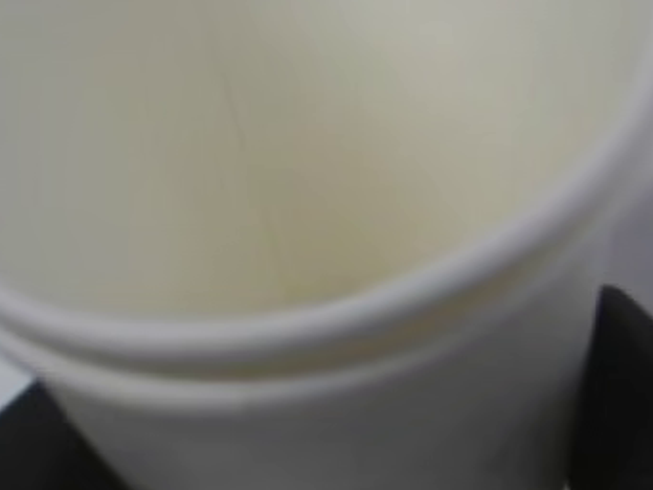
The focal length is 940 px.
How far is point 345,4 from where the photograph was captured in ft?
0.386

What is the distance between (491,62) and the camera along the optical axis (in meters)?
0.113

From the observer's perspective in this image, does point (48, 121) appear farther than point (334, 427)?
Yes

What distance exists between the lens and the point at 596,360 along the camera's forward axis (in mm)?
105

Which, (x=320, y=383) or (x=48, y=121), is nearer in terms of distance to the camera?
(x=320, y=383)

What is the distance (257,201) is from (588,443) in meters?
0.060

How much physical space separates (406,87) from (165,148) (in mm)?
33

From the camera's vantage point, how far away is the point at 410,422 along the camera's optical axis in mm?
76

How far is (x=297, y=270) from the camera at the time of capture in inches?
6.16

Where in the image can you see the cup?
(318, 234)

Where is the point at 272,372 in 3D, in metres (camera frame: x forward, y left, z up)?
(0.067, 0.004, -0.009)

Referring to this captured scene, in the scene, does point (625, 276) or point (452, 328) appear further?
point (625, 276)

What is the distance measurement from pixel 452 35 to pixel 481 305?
55mm

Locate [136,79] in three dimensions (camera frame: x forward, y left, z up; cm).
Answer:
(11.6, 2.3, 2.0)

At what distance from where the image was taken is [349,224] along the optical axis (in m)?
0.151

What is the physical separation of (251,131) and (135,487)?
0.172 ft

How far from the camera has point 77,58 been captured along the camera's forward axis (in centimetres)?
10.8

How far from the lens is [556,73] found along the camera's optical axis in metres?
0.104
